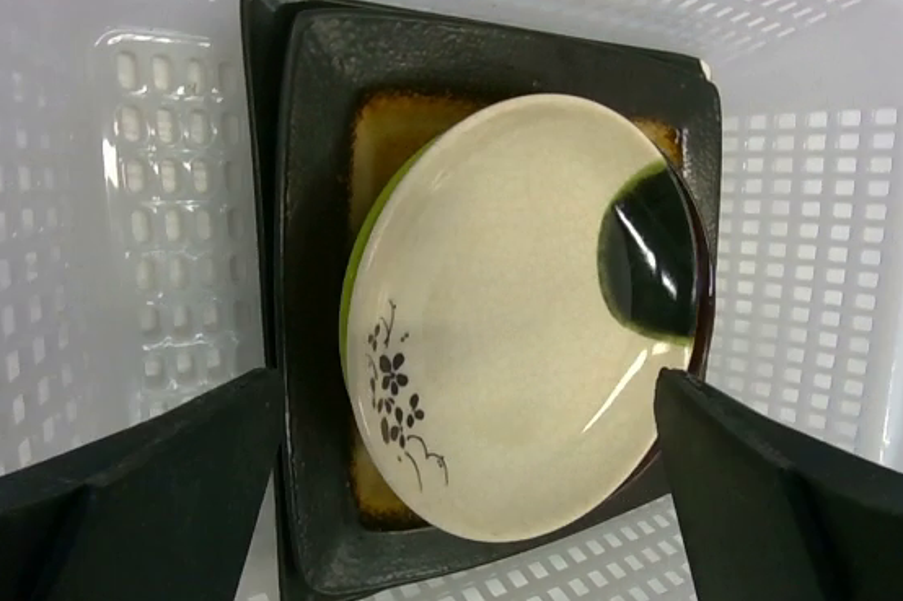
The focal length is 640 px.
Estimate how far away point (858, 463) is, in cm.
8.8
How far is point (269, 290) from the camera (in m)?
0.188
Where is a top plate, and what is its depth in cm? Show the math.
Pixel: (512, 313)
Edge pixels: (410, 509), (628, 121)
Apparent size = √((628 - 410)² + (509 - 121)²) = 445 px
Physical size ≈ 14.4 cm
Depth = focal length · physical size / apparent size = 640 · 14.4 / 445 = 20.7 cm
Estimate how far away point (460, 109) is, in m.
0.205
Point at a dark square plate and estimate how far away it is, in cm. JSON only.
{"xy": [317, 158], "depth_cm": 18.3}
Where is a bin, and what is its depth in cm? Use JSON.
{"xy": [814, 240], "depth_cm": 29.9}
